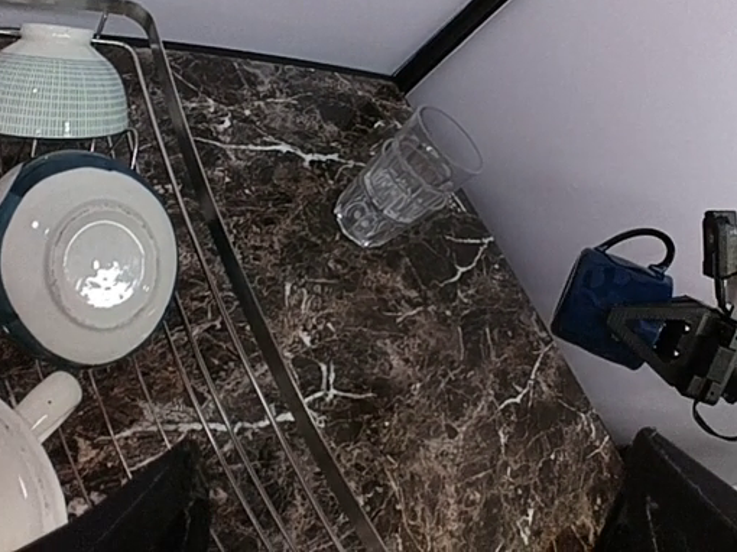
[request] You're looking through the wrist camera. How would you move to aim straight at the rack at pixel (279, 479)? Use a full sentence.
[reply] The offset is 91 millimetres to the left and 204 millimetres down.
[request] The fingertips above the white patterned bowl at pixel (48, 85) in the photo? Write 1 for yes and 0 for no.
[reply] 0.
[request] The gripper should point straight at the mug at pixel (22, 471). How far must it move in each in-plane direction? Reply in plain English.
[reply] 137 millimetres to the left and 47 millimetres down, then it's aligned.
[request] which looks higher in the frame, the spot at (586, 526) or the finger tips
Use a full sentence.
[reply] In the frame, the finger tips appear higher than the spot at (586, 526).
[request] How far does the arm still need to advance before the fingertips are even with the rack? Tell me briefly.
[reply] Looks like 134 millimetres.
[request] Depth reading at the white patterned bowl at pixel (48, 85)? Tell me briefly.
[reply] Roughly 212 millimetres.
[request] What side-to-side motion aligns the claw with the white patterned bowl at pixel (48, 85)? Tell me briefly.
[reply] 195 millimetres to the left, roughly.
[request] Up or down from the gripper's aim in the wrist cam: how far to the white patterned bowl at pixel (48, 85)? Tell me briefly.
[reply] Just 60 millimetres up.
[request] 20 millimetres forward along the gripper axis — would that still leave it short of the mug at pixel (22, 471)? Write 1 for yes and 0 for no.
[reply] 0
